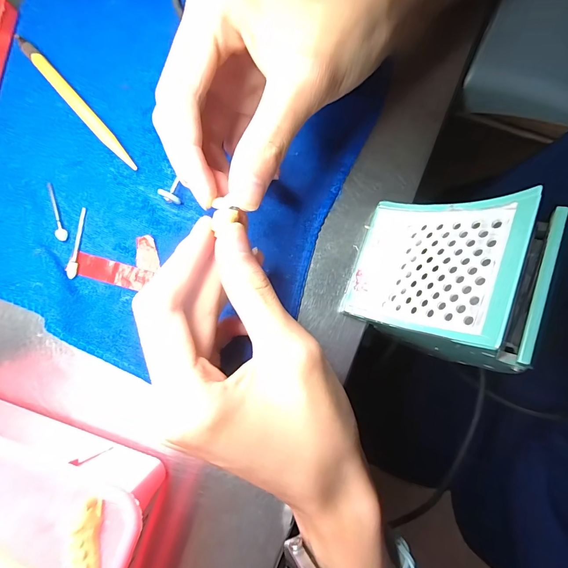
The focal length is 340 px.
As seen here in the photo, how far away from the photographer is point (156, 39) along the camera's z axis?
0.241 metres

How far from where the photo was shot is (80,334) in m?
0.205

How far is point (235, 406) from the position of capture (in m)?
0.132

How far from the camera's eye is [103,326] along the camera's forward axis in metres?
0.211

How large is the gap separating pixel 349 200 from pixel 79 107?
192 mm

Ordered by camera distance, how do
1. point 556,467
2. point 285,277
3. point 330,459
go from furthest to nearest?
point 556,467
point 285,277
point 330,459

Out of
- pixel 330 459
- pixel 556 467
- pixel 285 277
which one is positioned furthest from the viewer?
pixel 556 467

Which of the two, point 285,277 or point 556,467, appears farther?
point 556,467

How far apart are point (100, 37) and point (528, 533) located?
49.4 cm

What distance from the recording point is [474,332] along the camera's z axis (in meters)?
0.155

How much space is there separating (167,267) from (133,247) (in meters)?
0.093

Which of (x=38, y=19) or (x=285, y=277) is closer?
(x=285, y=277)

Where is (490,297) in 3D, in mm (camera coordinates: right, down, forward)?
(95, 6, 156)

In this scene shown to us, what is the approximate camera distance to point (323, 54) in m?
0.137

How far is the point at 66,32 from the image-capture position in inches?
9.70

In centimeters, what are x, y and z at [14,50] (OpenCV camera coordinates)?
(-19.4, -16.8, 24.5)

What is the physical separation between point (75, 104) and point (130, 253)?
111 mm

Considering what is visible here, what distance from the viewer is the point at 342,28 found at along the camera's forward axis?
0.454ft

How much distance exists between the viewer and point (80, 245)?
0.719ft

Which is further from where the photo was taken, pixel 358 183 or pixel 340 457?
pixel 358 183

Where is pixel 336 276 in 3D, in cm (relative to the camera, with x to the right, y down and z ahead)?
(3.4, -0.5, 21.7)

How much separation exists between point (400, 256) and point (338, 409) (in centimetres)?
10.1

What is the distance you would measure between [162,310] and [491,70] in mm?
273
